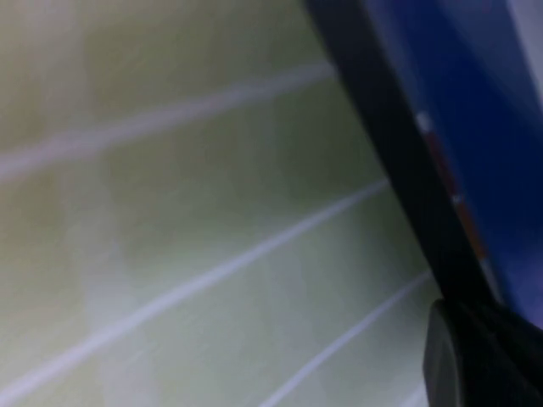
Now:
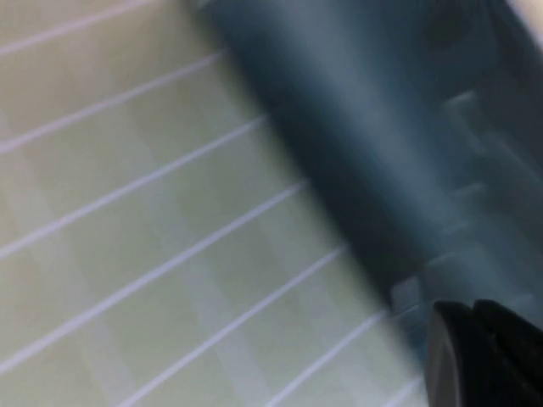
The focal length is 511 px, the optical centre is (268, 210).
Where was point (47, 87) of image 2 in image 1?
out of view
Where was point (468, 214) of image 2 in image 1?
out of view
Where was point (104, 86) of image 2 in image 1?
out of view
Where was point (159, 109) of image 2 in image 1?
out of view
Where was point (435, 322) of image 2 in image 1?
on the gripper
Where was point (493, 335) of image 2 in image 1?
on the gripper
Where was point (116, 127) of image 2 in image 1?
out of view
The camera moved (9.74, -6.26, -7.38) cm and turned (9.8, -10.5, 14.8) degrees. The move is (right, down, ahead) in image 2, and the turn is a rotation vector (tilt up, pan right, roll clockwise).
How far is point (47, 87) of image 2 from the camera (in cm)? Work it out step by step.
Match in image 1: out of view, so can't triangulate
Estimated depth ~ 28.7 cm
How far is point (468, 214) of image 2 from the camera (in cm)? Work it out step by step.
Match in image 1: out of view, so can't triangulate
Estimated depth ~ 37.7 cm
